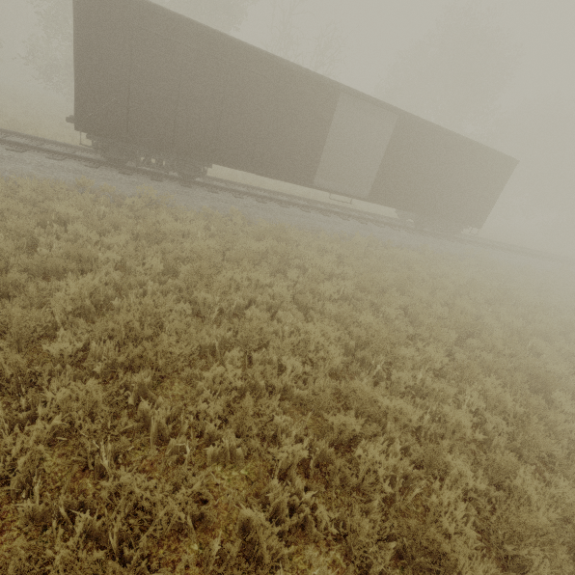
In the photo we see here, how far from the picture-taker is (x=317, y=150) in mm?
11670

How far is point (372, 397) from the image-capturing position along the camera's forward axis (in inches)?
190

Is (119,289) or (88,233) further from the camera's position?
(88,233)

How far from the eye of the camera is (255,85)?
9965 mm

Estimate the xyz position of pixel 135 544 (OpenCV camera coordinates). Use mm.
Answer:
(-1305, 2212, 2739)

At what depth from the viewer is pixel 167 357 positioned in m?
4.34

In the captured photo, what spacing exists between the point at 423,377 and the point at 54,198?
9659 mm

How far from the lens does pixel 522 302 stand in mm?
11556

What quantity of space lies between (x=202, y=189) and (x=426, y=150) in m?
9.66

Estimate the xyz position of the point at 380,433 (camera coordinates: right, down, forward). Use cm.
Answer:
(131, 204, 433)

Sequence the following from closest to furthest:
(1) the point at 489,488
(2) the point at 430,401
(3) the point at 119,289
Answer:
(1) the point at 489,488 → (2) the point at 430,401 → (3) the point at 119,289

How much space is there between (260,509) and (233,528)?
34 centimetres

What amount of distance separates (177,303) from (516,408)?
6074mm

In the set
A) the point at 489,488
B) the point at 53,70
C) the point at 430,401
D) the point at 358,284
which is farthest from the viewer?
the point at 53,70

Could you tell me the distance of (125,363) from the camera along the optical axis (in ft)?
13.1

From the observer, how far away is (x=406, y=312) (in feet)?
28.8

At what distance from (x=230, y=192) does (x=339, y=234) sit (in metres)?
4.76

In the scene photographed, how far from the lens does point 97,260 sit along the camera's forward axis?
6172mm

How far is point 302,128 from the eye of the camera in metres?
11.1

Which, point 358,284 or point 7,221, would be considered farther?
point 358,284

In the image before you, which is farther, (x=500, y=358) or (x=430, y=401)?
(x=500, y=358)
